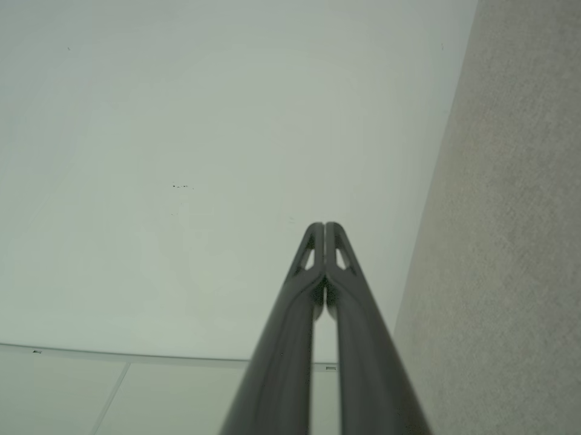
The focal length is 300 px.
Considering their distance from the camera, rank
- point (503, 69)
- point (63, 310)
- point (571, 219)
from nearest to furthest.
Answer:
1. point (571, 219)
2. point (503, 69)
3. point (63, 310)

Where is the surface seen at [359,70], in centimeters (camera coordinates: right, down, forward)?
(12.0, -25.9, 50.9)

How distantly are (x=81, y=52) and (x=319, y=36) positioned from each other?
0.42 m

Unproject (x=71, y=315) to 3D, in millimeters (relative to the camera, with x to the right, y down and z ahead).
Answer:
(-722, 323, 1042)

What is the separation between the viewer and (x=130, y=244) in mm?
817

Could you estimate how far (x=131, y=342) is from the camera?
111.0 cm

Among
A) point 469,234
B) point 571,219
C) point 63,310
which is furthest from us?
point 63,310

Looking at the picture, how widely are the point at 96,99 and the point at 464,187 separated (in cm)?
66.4

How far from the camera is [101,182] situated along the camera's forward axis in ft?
2.35

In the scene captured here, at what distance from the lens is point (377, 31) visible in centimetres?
47.0

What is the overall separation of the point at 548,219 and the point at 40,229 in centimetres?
104.1

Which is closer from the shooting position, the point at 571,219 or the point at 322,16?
the point at 571,219

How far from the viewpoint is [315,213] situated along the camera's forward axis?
0.70 metres

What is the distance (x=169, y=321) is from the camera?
990 millimetres

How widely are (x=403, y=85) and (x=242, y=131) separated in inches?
12.52

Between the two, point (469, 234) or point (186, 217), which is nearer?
point (469, 234)

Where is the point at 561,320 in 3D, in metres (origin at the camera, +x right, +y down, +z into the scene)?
(0.158, 0.061, 0.155)

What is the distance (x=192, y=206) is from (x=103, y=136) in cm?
22.5

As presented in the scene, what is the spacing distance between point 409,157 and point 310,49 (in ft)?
0.93

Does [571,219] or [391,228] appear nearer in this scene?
[571,219]

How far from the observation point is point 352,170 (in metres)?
0.62

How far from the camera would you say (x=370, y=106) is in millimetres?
541

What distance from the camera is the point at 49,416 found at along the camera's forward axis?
773 millimetres
